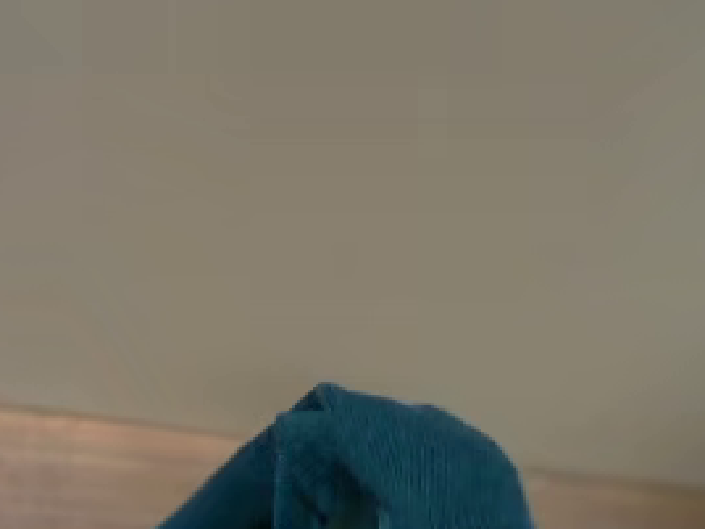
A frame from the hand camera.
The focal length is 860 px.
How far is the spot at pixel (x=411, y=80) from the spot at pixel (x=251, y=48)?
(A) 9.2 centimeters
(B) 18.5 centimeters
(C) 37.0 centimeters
(A) 9.2 centimeters
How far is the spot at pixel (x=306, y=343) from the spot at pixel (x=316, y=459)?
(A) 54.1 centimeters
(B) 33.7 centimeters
(A) 54.1 centimeters
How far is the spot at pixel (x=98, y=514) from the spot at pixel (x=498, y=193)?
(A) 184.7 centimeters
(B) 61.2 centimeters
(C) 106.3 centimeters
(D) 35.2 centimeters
(D) 35.2 centimeters
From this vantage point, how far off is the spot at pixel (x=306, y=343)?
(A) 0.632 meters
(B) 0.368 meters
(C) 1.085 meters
(A) 0.632 meters
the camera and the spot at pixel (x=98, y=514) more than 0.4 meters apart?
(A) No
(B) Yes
(B) Yes
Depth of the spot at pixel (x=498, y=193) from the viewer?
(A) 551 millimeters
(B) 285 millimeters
(A) 551 millimeters
